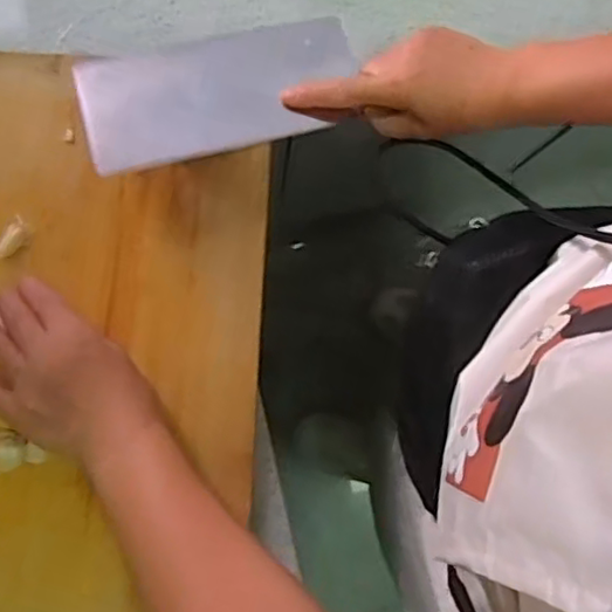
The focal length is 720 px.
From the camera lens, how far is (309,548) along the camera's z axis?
1.34 meters

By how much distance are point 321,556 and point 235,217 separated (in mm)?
948

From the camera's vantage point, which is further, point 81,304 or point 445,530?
point 81,304

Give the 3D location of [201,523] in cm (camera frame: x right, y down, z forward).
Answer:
(-5.7, 11.4, 40.8)

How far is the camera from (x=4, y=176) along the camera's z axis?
522 millimetres

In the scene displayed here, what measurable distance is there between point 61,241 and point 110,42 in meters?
0.17

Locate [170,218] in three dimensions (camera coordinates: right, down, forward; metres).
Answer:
(-0.102, -0.067, 0.530)

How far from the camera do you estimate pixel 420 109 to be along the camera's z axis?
1.580 feet

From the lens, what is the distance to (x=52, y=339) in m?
0.47

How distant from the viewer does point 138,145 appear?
1.562ft

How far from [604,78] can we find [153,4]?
13.83 inches

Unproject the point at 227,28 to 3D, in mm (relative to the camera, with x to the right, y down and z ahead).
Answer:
(-65, -229, 564)

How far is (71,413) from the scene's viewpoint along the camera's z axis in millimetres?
457

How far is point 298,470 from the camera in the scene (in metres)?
1.41

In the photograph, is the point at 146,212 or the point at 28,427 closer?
the point at 28,427

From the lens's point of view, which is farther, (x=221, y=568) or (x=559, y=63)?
(x=559, y=63)

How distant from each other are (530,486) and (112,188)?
1.230 ft

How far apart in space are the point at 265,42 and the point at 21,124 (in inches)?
7.69

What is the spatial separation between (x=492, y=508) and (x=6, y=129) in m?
0.43

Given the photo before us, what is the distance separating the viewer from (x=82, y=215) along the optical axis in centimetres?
52.4

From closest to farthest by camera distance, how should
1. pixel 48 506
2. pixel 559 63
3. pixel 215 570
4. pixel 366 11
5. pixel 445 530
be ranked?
pixel 445 530, pixel 215 570, pixel 559 63, pixel 48 506, pixel 366 11

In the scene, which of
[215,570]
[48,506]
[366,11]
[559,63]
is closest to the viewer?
[215,570]

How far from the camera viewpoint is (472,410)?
369 millimetres
